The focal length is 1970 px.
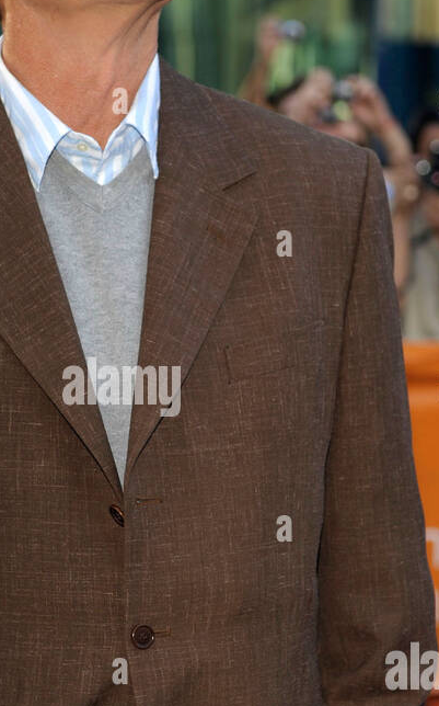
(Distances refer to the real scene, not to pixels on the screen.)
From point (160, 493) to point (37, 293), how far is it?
0.28 metres

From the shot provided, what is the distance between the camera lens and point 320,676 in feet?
8.25

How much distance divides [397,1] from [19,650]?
15.4m

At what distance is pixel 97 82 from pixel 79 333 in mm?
315

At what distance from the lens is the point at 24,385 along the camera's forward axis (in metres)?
2.30

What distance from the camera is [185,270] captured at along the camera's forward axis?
237 centimetres

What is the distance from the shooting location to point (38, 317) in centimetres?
231

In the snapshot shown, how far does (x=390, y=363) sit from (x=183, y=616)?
17.5 inches

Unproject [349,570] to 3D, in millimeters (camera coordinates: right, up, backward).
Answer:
(164, -274, -2482)

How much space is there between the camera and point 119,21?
2.38 meters

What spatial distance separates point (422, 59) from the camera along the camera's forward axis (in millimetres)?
17645

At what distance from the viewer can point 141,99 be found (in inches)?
97.2

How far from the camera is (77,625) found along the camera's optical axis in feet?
7.50

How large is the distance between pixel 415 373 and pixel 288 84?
82.4 inches

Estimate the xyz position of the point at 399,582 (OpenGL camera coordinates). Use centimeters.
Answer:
(23, -29, -247)

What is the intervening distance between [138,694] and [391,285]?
2.08 feet

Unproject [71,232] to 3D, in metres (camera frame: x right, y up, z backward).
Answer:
(-0.18, 0.15, -2.44)

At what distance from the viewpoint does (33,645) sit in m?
2.29
